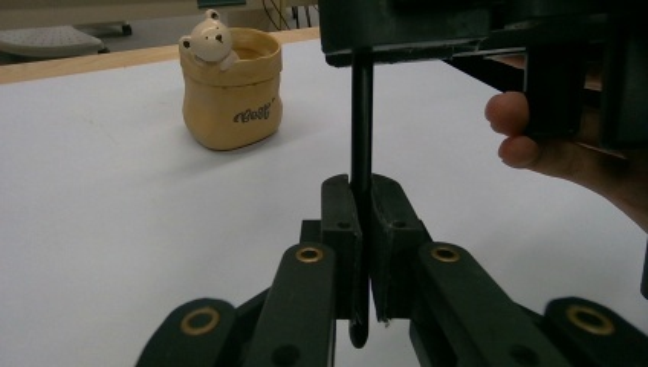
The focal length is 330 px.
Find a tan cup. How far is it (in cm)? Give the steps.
Position in the image: (233, 107)
Edges: (185, 91), (278, 86)
Size in the image = √((278 − 185)² + (91 − 86)²) = 93 px
True size ≈ 7.2 cm
Depth = focal length × true size / size in the image = 330 × 7.2 / 93 = 25.5 cm
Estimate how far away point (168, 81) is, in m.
0.357
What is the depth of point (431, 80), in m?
0.439
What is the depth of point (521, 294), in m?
0.211
